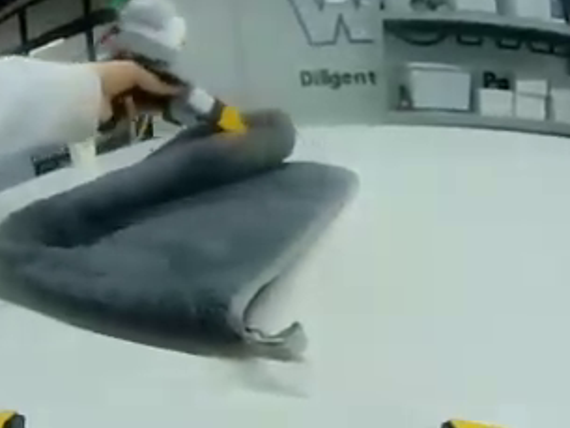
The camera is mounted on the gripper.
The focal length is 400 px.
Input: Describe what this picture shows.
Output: A dark grey folded cloth lies on a white table while a hand in a white sleeve holds a device with a yellow tip over it, with shelves and lettering on the wall behind.
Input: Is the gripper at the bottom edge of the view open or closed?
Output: The gripper is open, with its two yellow tips far apart.
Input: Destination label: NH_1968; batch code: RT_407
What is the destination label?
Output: NH_1968
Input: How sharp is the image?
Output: Blurry and low resolution
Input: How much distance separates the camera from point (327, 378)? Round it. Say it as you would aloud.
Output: fifteen centimetres
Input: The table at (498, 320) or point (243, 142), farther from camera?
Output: point (243, 142)
